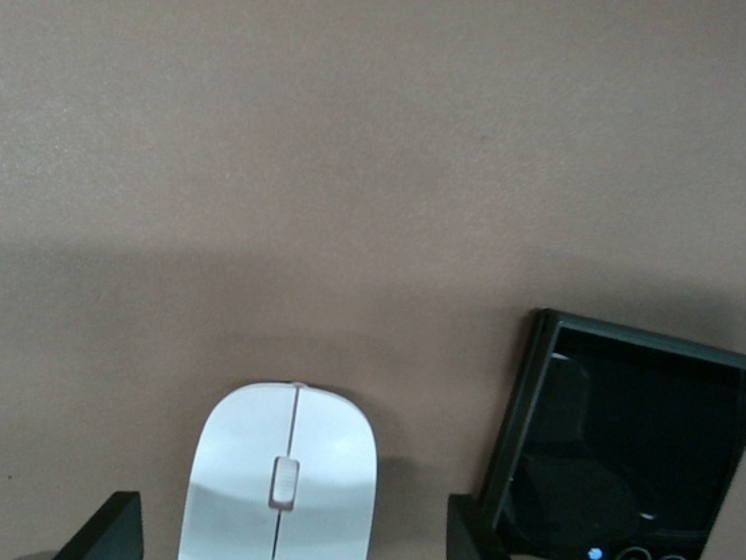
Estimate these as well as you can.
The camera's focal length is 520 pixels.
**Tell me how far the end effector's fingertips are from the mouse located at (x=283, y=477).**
approx. 2.5 cm

